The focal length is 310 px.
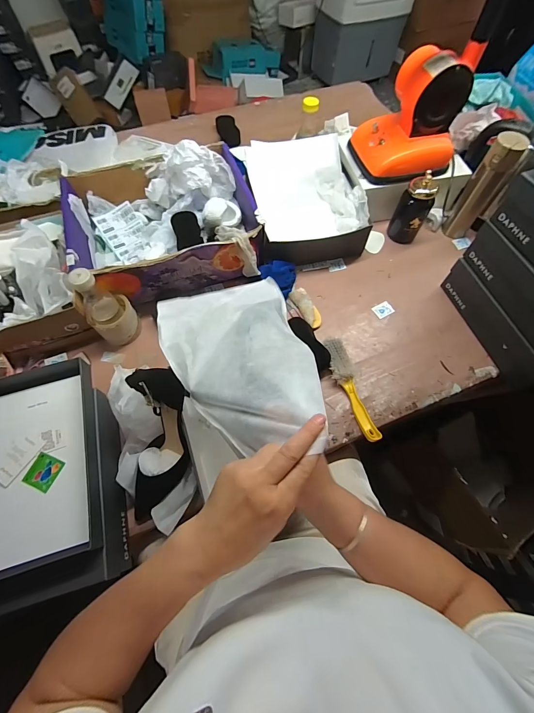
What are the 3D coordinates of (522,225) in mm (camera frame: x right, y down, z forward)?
(451, -232, 555)

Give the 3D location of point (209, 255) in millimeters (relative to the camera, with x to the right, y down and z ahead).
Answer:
(-123, -216, 674)

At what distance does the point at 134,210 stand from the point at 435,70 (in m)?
0.728

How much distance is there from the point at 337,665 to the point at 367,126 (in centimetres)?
97.8

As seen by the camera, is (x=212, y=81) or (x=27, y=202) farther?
(x=212, y=81)

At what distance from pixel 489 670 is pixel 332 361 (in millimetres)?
492

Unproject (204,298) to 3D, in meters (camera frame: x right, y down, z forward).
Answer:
(-0.105, -0.097, 0.527)

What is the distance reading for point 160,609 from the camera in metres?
0.260

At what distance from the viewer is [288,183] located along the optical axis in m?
0.846

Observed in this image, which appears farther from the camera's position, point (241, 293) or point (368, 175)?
point (368, 175)

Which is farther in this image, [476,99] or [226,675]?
[476,99]

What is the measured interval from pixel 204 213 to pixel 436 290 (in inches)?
23.24

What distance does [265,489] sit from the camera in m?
0.262

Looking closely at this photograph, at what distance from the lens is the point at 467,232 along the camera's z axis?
0.830 metres

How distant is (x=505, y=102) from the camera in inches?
35.49

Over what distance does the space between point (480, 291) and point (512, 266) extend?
0.283ft

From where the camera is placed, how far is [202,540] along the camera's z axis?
269mm

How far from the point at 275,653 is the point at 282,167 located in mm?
942

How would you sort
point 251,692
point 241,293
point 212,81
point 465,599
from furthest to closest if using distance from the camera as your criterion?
point 212,81 > point 241,293 > point 465,599 > point 251,692

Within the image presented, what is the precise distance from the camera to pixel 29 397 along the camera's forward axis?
1.827 ft

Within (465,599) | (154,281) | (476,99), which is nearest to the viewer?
(465,599)

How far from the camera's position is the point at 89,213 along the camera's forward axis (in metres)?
0.774

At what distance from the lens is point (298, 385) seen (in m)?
0.355
